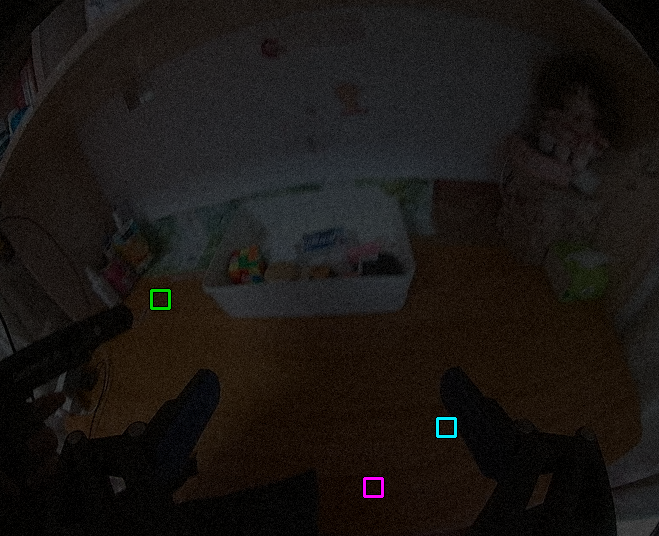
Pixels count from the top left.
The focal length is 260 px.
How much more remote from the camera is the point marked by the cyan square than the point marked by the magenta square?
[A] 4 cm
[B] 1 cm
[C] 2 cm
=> A
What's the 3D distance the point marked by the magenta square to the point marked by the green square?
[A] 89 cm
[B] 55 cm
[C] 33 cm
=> B
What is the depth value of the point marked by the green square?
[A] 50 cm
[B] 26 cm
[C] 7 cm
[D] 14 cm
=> A
